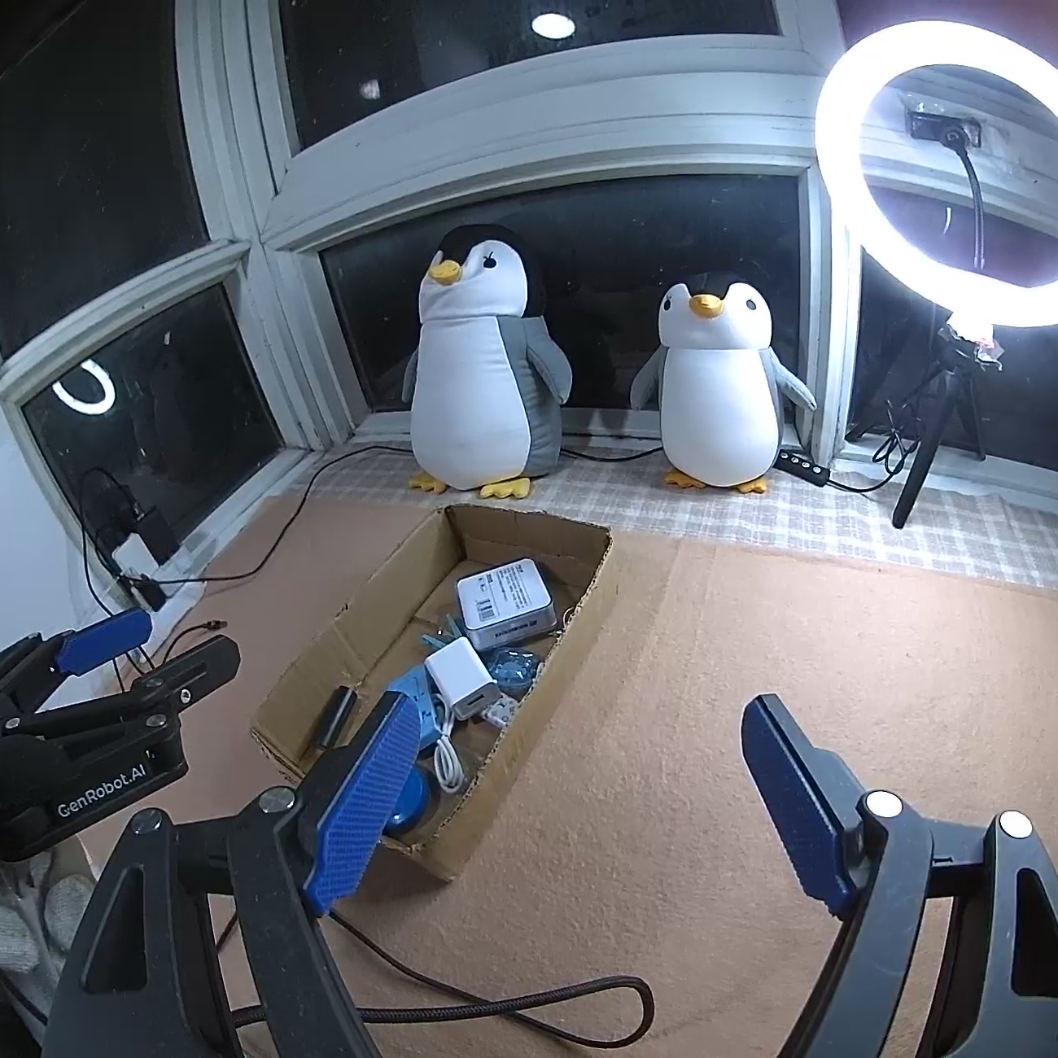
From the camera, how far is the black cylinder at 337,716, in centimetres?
Roughly 32.7 centimetres from the viewpoint.
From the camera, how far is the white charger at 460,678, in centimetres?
Roughly 32.1 centimetres from the viewpoint.
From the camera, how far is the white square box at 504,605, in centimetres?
Roughly 36.6 centimetres from the viewpoint.
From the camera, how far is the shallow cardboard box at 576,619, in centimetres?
Roughly 31.3 centimetres from the viewpoint.
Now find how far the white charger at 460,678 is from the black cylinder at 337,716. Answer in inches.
~4.1 inches
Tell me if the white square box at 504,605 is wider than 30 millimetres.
yep
